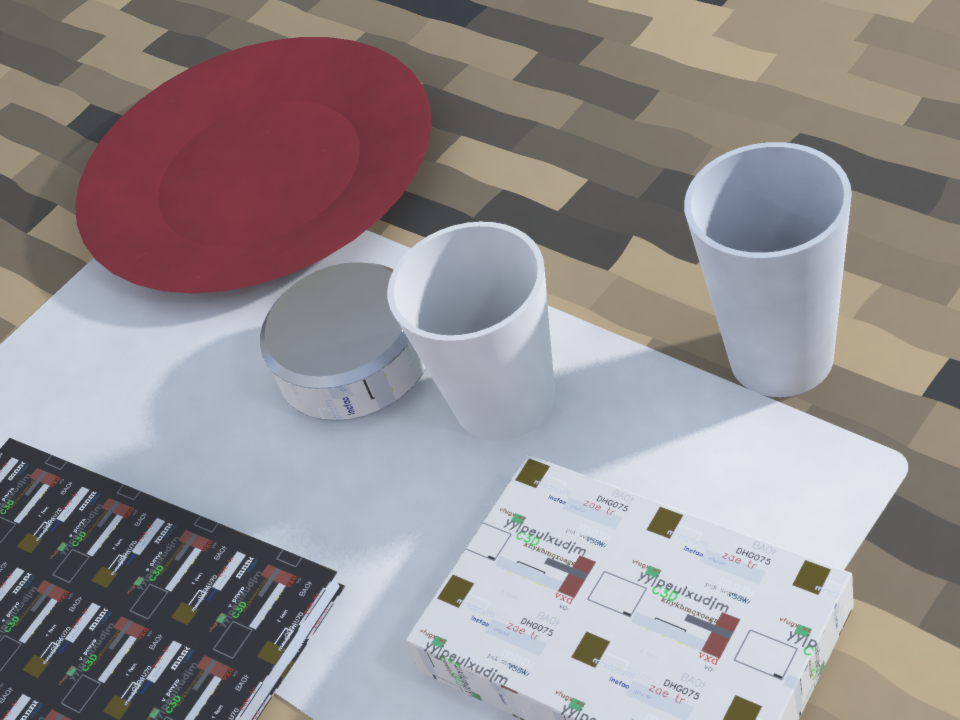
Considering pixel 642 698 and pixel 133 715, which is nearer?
pixel 642 698

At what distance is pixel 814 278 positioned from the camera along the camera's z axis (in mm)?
612

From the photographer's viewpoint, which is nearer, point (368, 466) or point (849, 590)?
point (849, 590)

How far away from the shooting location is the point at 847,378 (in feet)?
2.229

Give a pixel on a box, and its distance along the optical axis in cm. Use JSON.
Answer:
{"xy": [627, 610], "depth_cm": 59.2}

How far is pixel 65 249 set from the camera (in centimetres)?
86.8

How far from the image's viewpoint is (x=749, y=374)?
67.5cm

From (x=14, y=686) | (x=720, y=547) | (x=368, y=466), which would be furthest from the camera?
(x=368, y=466)

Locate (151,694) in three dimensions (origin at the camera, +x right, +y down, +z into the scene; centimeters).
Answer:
(-14.6, 14.8, 63.4)

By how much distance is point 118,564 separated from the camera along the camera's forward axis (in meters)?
0.685

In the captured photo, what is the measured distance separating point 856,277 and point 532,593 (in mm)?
245

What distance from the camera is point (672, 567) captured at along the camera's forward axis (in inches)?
23.63

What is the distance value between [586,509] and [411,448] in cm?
11.6

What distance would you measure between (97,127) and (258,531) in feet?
1.214

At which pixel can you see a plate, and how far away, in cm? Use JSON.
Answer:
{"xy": [253, 165], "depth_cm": 87.3}

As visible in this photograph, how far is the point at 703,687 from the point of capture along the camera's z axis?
1.845ft

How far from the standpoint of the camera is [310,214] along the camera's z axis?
0.832m

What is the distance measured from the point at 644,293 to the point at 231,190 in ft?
0.893

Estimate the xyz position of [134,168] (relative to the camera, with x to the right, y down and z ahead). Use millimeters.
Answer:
(-214, -119, 886)
